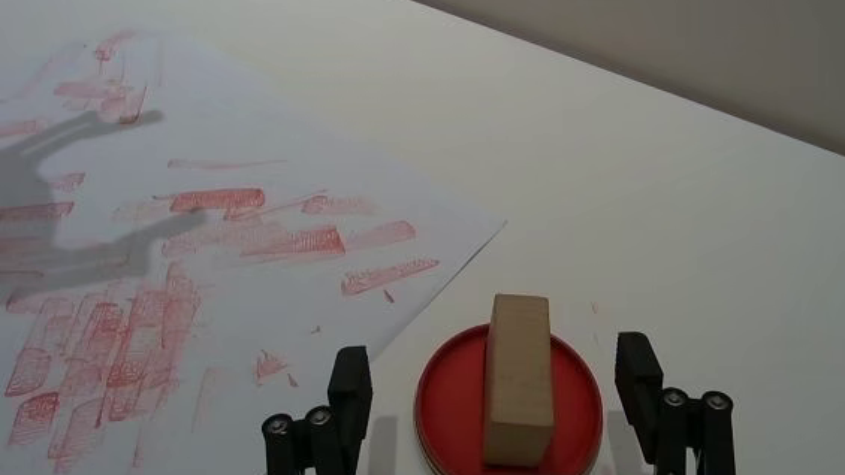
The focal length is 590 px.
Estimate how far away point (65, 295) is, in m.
0.233
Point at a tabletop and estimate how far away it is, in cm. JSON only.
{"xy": [778, 236], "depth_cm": 28.2}
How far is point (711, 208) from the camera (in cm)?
29.2
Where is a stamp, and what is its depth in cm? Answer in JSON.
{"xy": [516, 374], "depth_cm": 18.1}
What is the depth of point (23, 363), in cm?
21.1
